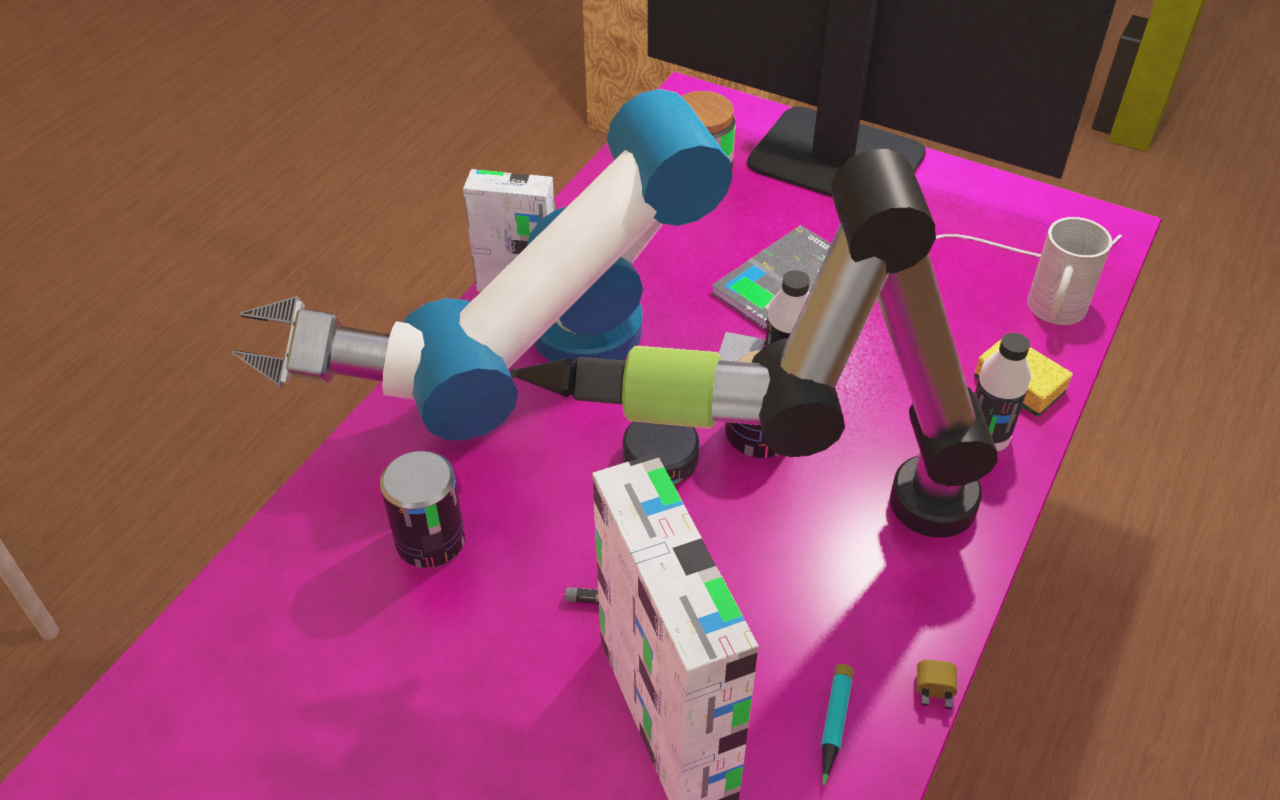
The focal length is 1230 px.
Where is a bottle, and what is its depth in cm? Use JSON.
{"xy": [1004, 387], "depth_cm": 131.8}
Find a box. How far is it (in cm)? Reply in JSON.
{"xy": [503, 217], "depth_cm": 147.9}
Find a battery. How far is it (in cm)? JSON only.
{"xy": [582, 595], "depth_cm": 125.1}
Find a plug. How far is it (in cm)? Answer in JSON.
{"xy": [936, 681], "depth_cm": 117.0}
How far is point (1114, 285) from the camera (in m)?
1.580
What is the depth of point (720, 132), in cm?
162.5
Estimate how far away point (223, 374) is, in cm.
244.6
